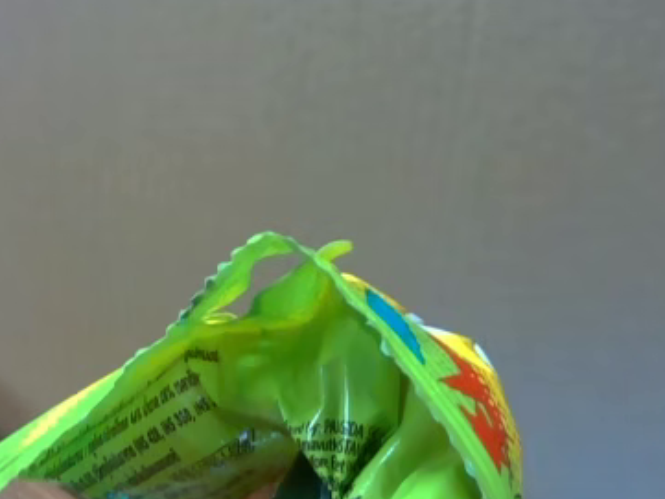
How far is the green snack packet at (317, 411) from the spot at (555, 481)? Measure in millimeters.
It comes to 146 mm.

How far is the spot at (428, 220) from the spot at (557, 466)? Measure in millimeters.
It comes to 90 mm.

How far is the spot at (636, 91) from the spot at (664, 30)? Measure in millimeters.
It comes to 16 mm.

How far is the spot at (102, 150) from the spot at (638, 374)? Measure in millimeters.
It comes to 245 mm.

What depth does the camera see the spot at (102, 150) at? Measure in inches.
Looks like 11.3 in.

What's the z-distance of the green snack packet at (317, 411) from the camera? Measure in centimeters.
7.8 cm or so.

